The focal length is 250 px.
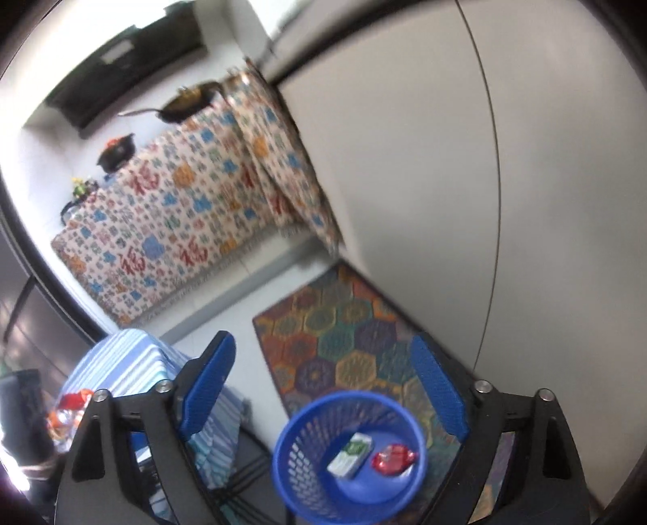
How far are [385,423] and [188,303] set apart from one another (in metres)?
0.96

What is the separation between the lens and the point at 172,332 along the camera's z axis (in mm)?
1056

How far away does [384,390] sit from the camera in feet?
2.02

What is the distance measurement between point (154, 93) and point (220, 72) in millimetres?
416

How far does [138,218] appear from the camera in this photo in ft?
2.48

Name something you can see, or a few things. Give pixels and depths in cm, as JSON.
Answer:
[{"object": "striped tabletop", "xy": [134, 363], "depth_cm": 34.5}]

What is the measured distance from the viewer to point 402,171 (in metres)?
0.35

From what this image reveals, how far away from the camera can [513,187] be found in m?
0.19

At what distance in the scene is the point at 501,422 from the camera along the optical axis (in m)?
0.05

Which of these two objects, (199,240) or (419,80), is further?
(199,240)

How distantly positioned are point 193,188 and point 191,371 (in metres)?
0.92

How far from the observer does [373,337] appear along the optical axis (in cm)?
76.3

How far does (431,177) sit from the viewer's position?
0.31 meters

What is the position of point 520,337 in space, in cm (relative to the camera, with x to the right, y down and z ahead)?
(30.5, 10.5, 28.3)

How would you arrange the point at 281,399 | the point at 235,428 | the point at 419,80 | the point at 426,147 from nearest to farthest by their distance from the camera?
the point at 419,80, the point at 426,147, the point at 235,428, the point at 281,399

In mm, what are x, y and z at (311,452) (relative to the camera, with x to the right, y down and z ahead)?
(-20, 394, 429)

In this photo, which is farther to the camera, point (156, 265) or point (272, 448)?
point (156, 265)

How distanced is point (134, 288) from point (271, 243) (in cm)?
65.5
